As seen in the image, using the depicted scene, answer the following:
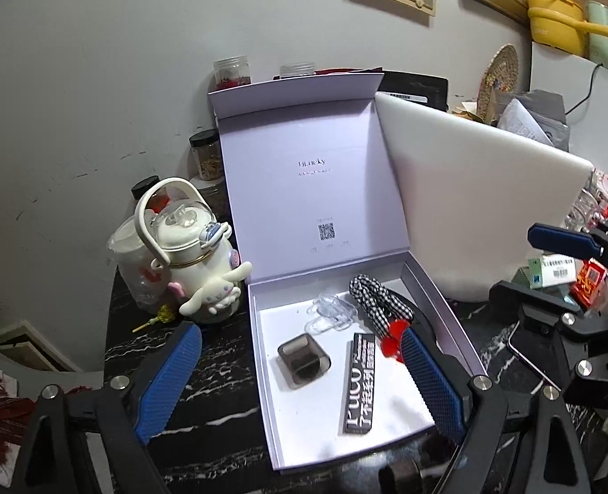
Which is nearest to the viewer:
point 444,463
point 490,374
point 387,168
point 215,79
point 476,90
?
point 444,463

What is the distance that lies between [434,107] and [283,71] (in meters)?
0.234

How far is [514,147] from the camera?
0.203 metres

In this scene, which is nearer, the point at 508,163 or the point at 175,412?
the point at 508,163

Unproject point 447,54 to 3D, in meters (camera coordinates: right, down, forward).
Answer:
(0.378, -0.503, 0.516)

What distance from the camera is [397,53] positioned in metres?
0.484

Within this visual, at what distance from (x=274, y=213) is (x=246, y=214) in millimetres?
35

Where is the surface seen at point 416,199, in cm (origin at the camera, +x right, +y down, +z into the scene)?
(14.6, -6.1, 33.3)

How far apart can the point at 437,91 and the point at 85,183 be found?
63.1 centimetres

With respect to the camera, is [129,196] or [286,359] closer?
[286,359]

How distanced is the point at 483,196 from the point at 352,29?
431 mm

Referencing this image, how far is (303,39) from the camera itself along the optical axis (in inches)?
16.19

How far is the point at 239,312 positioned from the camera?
37.6 centimetres

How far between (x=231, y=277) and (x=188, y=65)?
376 millimetres

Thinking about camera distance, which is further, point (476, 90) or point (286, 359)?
point (476, 90)

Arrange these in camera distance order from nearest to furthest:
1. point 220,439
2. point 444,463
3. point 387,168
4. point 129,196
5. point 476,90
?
point 444,463 < point 220,439 < point 387,168 < point 129,196 < point 476,90

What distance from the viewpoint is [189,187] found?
310 mm

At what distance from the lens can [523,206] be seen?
0.240m

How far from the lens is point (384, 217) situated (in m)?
0.353

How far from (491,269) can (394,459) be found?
0.269 m

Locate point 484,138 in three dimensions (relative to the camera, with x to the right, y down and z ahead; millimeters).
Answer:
(183, -110, 218)

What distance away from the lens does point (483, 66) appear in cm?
56.3

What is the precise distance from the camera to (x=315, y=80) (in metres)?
0.296
